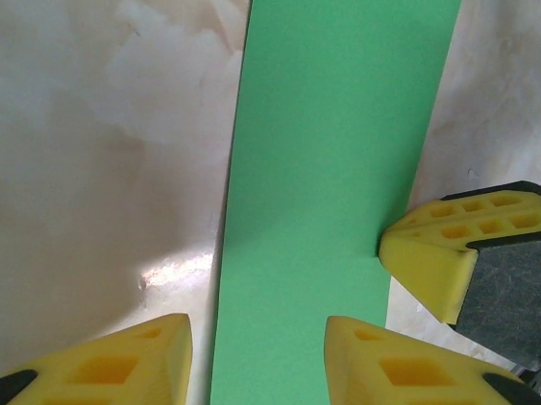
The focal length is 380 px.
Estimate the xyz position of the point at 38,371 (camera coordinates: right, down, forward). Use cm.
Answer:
(-4.0, 2.9, 6.3)

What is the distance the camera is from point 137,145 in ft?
0.292

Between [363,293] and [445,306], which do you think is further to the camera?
[363,293]

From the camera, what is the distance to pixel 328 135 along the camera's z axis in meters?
0.130

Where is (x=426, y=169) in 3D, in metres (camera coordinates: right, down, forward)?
(0.072, -0.015, 0.178)

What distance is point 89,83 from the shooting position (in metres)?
0.079

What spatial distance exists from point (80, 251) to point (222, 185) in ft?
0.134

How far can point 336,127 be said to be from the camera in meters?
0.132

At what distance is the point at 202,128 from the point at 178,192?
0.018 metres

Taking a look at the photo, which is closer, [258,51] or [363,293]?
[258,51]

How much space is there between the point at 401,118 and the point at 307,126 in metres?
0.053

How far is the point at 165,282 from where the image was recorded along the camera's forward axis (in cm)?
10.4

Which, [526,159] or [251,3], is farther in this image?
[526,159]

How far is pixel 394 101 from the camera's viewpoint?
0.149 m

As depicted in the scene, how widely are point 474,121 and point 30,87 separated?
19.8 centimetres

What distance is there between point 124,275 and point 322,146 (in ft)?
0.246

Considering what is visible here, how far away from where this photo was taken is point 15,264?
0.258 ft

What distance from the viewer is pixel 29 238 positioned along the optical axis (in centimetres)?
7.9

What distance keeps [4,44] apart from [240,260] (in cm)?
8.1

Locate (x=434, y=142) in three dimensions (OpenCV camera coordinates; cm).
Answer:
(7.6, -2.8, 17.7)

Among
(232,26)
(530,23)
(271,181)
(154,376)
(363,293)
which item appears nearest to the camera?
(154,376)

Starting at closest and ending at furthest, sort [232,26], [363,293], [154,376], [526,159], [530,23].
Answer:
[154,376]
[232,26]
[363,293]
[530,23]
[526,159]

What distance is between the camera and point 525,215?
0.473 feet
